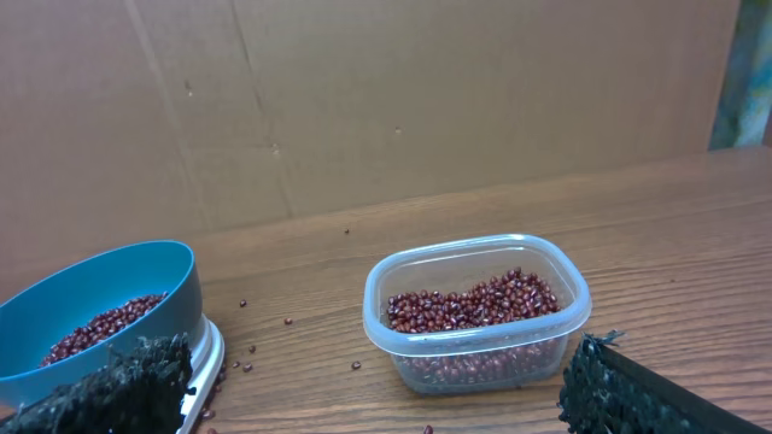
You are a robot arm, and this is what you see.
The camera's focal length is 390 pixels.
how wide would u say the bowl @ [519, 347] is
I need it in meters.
Approx. 0.152 meters.
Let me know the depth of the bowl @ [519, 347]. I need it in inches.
Approx. 10.2 inches.
